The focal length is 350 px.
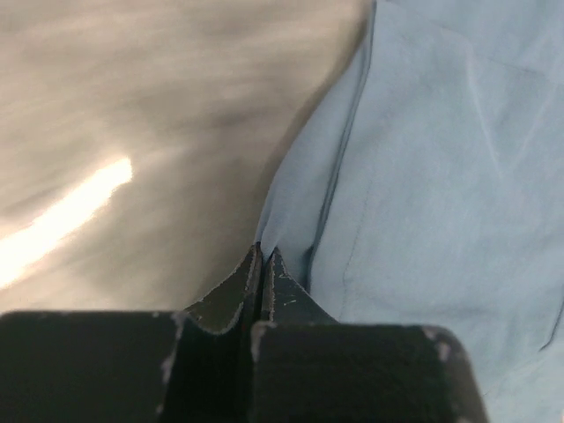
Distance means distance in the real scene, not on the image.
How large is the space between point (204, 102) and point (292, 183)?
48mm

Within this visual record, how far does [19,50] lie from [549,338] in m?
0.311

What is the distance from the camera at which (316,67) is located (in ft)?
0.465

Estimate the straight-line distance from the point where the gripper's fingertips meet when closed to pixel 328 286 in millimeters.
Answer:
36

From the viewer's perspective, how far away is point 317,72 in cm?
14.2

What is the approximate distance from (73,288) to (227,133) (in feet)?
0.277

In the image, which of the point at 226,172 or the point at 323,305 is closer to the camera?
the point at 226,172

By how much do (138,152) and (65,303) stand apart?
0.065m

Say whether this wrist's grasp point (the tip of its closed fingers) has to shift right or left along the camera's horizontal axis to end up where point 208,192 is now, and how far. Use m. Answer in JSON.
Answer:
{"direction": "left", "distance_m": 0.023}

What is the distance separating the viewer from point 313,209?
154 millimetres

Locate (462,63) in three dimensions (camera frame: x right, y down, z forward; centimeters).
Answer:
(8.5, -7.1, 16.1)

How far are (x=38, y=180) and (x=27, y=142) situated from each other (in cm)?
1.3

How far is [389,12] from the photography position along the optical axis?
0.146 m

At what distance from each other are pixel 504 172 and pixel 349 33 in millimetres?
112

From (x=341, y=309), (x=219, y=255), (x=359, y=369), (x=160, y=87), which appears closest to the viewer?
(x=359, y=369)

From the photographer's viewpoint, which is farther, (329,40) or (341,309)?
(341,309)

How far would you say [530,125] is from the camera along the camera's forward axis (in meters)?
0.182

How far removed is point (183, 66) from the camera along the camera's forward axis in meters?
0.127

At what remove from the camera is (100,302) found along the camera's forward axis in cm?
13.5

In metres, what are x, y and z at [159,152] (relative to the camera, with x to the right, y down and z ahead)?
(-0.046, -0.023, 0.130)

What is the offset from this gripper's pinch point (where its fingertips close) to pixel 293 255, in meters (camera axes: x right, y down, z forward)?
(0.011, 0.001, 0.006)

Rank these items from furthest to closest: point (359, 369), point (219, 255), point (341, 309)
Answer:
point (341, 309) > point (219, 255) > point (359, 369)

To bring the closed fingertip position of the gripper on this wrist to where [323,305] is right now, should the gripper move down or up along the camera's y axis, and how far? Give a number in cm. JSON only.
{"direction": "down", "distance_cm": 2.6}

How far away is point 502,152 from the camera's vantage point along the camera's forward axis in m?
0.179

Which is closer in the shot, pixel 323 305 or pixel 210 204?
pixel 210 204

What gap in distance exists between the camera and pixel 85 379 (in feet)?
0.099

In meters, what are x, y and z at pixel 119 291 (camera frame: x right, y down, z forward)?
(-0.064, 0.031, 0.136)
